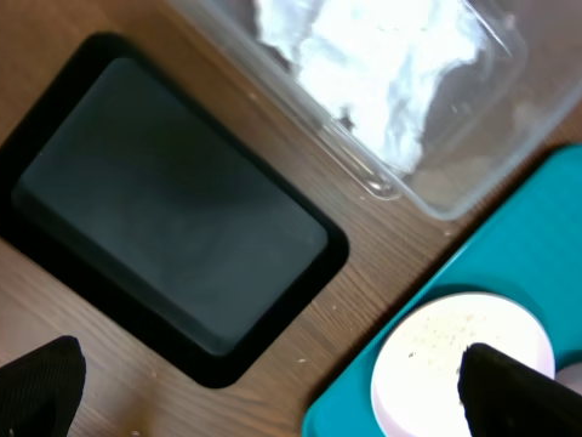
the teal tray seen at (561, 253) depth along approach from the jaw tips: 268 mm
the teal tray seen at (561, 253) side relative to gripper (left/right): Right
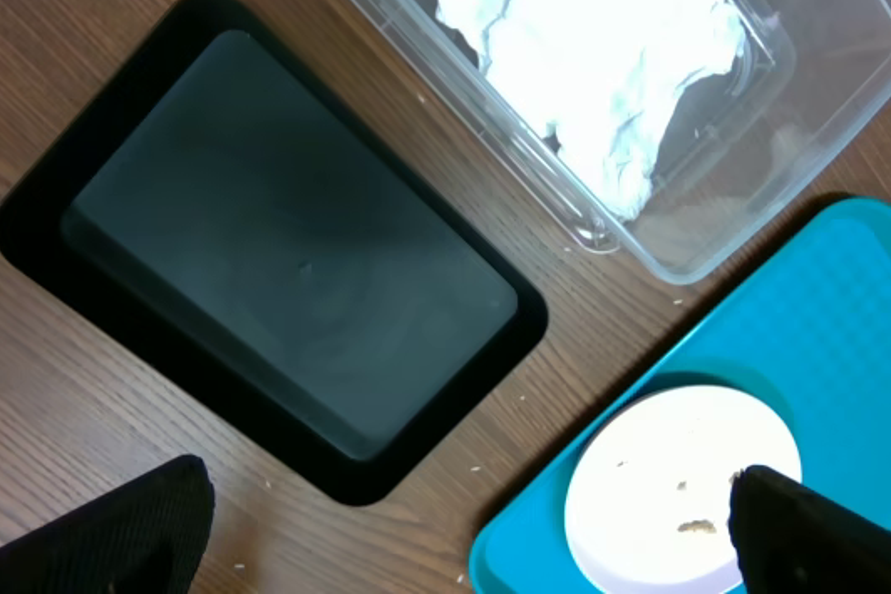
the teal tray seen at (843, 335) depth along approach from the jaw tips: 290 mm
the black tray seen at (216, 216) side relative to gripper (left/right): Left
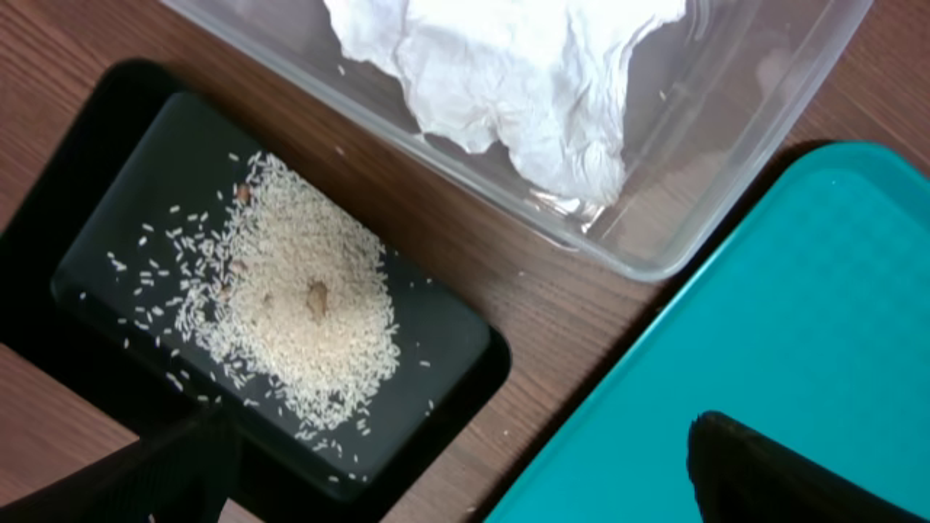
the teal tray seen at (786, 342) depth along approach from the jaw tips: 184 mm
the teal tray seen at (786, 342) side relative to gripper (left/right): Right
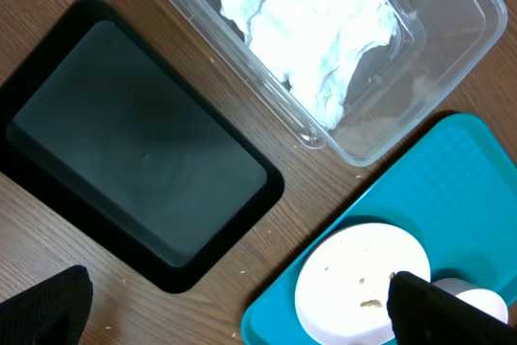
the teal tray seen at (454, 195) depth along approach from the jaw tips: 290 mm
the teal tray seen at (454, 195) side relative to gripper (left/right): Right
